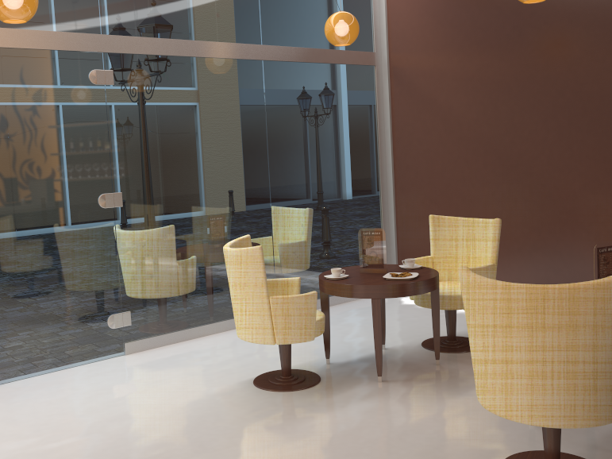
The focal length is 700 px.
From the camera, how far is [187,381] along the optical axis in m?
5.08

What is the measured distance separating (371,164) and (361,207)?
0.49m

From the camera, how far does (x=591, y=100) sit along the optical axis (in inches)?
236

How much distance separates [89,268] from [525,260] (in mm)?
3928

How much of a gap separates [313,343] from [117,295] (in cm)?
168

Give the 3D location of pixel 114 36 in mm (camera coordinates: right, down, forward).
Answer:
(-1560, -1571, 5627)

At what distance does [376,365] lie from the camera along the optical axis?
4.88 metres

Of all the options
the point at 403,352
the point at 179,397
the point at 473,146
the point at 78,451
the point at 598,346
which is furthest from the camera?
the point at 473,146

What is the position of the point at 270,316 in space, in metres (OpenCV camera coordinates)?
(-0.23, 0.57, 4.61)

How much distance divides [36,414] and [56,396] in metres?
0.33

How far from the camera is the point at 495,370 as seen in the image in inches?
127

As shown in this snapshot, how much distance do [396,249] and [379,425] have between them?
388 centimetres

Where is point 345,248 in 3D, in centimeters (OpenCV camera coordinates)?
(42, 20, 748)

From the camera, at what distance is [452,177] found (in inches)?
284

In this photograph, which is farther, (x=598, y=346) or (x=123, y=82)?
(x=123, y=82)

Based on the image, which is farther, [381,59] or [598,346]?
[381,59]

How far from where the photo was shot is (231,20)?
251 inches

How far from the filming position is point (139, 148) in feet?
19.1

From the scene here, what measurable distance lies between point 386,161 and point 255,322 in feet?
11.9

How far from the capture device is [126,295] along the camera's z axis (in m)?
5.82

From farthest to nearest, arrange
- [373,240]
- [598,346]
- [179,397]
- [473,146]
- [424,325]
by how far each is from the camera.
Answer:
1. [473,146]
2. [424,325]
3. [373,240]
4. [179,397]
5. [598,346]

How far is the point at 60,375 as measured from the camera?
5.36 meters

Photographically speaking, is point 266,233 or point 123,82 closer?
point 123,82
